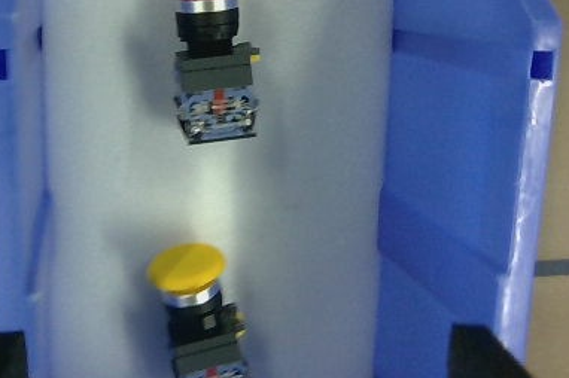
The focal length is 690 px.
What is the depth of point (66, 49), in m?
0.328
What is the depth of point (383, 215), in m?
0.359
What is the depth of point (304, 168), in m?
0.353
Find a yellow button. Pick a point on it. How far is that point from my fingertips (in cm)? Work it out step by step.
Where the fingertips would meet: pixel (234, 344), depth ≈ 16.0 cm
Yellow button: pixel (182, 270), depth ≈ 33.3 cm
Ahead = object depth - fingertip depth = 33.3 - 16.0 = 17.3 cm
Right of the fingertips ≈ -1.2 cm
Down from the fingertips ≈ 2.7 cm
Distance = √(ahead² + right² + down²) = √(17.3² + (-1.2)² + 2.7²) = 17.6 cm
